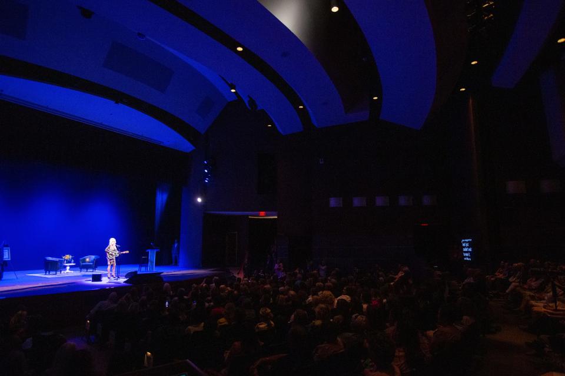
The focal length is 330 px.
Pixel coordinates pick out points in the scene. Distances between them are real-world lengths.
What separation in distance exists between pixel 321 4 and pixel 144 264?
14942 millimetres

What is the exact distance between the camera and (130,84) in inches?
512

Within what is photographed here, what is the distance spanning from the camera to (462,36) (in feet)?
29.5

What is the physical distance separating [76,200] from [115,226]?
2239 mm

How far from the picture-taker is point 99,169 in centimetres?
1377

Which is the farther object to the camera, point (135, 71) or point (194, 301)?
point (135, 71)

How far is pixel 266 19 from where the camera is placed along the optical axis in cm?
838

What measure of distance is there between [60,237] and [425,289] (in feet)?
49.7

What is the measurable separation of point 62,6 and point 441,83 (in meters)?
11.7

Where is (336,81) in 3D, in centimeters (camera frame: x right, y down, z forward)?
(186, -367, 1141)

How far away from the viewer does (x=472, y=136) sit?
1227 centimetres

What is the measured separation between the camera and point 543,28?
8750mm

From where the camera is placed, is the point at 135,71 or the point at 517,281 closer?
the point at 517,281

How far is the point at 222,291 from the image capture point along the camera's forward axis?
6898mm

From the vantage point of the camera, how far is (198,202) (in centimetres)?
1780

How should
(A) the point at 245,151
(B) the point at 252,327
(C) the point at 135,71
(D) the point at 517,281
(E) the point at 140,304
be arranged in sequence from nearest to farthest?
1. (B) the point at 252,327
2. (E) the point at 140,304
3. (D) the point at 517,281
4. (C) the point at 135,71
5. (A) the point at 245,151

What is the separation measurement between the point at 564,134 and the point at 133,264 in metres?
19.5

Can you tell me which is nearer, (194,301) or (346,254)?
(194,301)

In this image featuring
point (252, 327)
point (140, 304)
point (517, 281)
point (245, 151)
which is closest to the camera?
point (252, 327)

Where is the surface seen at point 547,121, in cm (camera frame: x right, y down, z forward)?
(968, -244, 1205)

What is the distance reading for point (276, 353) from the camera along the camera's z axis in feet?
13.0

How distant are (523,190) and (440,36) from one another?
745cm

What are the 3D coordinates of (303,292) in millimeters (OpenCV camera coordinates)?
(404, 2018, 6375)
